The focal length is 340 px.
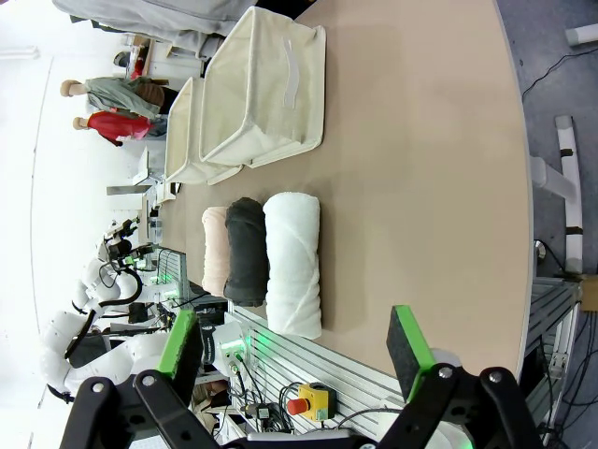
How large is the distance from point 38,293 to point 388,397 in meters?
4.891

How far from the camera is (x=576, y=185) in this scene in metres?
0.808

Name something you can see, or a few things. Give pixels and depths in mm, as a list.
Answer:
- white towel (294,262): 476 mm
- red stop button (301,405): 685 mm

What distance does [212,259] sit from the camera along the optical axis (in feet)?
2.568

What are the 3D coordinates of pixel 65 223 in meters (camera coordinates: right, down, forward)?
(-3.329, -0.111, 3.997)

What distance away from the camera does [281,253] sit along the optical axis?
1.571 ft

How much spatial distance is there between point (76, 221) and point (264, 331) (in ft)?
14.459

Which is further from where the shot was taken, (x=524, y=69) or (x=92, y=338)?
(x=92, y=338)

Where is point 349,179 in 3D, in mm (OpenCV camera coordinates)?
(68, -72, 463)

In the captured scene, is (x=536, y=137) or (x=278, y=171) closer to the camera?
(x=278, y=171)

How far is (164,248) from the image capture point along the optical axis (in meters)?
2.663

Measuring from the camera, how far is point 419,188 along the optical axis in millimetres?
362

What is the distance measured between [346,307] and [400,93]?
296 mm

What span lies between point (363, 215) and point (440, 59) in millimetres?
221

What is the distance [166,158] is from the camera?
37.50 inches

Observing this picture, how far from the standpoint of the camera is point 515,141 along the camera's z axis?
26.1cm

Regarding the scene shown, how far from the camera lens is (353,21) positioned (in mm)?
444
